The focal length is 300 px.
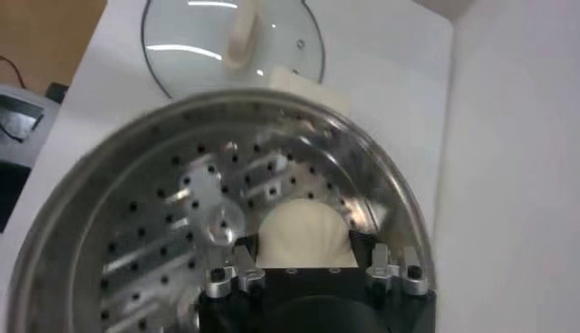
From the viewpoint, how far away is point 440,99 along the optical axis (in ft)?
1.89

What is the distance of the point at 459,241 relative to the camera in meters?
0.48

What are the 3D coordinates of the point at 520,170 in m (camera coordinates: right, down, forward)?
(0.323, -0.002, 0.418)

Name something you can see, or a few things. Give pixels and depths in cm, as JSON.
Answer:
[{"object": "held bun", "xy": [304, 233], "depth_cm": 22.5}, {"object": "holed steel tray", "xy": [182, 208], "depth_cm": 26.6}]

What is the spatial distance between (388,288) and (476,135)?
1.520ft

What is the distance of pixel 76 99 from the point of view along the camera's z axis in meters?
0.40

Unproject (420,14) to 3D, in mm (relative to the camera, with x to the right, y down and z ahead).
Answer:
(261, -321, 604)

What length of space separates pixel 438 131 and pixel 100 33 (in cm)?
58.2

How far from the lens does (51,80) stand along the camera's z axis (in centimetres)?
101.4

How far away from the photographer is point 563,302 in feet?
1.09

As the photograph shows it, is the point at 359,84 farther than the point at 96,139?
Yes

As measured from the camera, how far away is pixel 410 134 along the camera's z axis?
0.54m

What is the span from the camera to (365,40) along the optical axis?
552 millimetres

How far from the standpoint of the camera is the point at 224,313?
0.13 m

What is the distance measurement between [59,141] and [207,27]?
0.874 feet

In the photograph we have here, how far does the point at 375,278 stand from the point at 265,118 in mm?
159

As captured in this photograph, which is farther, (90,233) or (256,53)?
(256,53)

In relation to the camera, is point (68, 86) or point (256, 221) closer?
point (256, 221)
